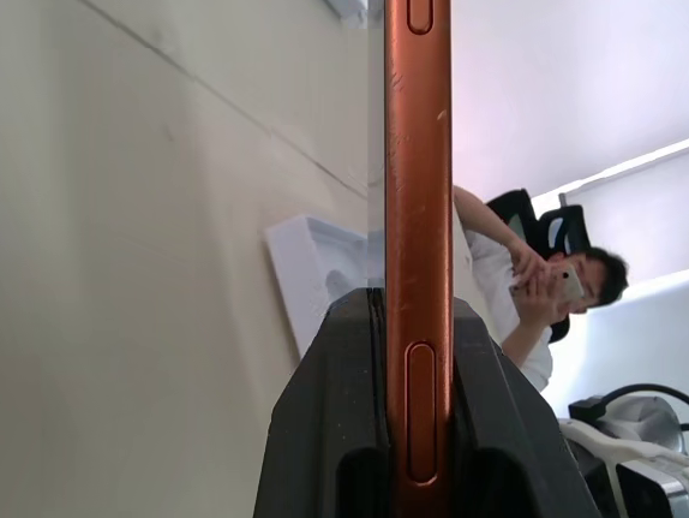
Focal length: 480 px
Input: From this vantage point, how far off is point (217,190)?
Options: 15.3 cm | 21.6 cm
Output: 21.6 cm
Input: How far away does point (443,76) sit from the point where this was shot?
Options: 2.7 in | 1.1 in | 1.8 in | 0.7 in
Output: 2.7 in
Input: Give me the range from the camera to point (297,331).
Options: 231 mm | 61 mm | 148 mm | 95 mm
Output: 231 mm
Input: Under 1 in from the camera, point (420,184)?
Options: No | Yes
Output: No
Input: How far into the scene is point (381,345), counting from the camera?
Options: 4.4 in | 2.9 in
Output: 2.9 in
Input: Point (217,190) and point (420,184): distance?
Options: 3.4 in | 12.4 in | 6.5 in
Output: 6.5 in
